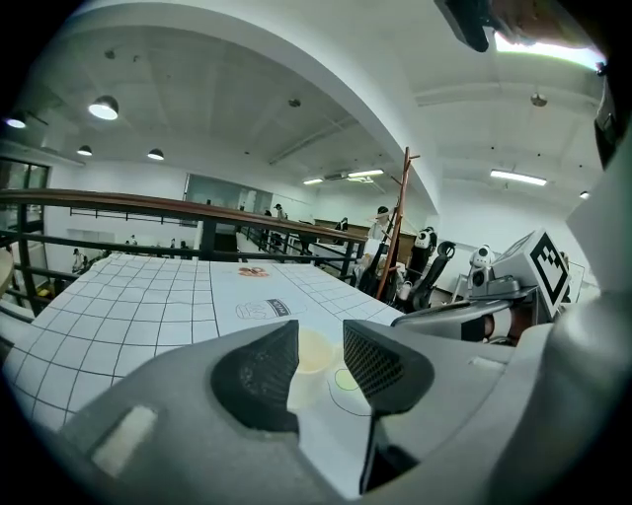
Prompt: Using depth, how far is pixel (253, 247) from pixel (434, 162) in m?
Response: 3.68 m

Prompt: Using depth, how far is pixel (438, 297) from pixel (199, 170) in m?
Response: 5.73 m

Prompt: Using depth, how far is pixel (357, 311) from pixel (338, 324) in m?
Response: 0.11 m

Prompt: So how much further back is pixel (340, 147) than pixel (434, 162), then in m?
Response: 0.71 m

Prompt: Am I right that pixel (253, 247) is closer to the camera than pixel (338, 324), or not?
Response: No

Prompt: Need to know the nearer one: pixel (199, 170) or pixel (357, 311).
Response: Pixel (357, 311)

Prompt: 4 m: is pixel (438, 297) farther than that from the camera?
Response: No

